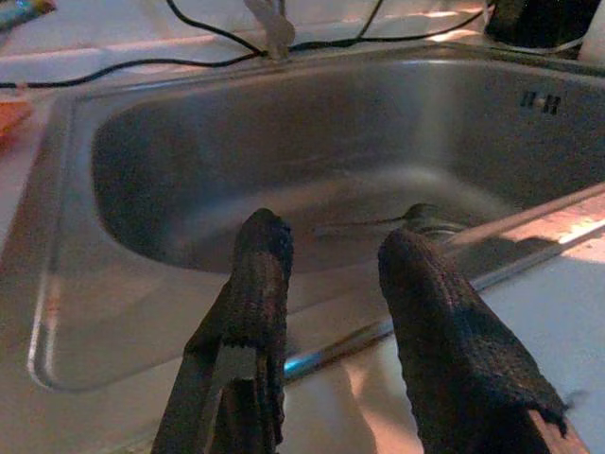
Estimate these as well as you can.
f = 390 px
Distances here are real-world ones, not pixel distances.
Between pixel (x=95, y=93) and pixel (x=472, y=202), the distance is 469 millimetres.
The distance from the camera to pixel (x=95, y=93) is 390 millimetres.
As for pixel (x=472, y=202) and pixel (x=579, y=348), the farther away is pixel (x=472, y=202).
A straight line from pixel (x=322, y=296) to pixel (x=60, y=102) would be 371 millimetres long.
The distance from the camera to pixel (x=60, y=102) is 365 millimetres.
